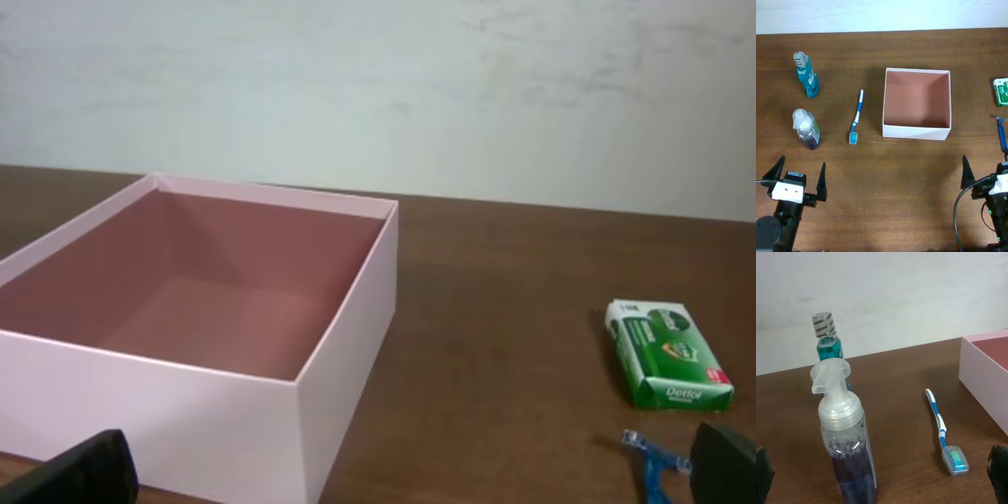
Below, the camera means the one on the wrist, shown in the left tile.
Prompt: 5.6 centimetres forward along the gripper axis — would that still leave it short of the blue razor at (658, 501)?
A) No
B) Yes
Response: B

Prompt: need to line the fingers up with the blue razor at (658, 501), which way, left or right?
A) left
B) right
Response: B

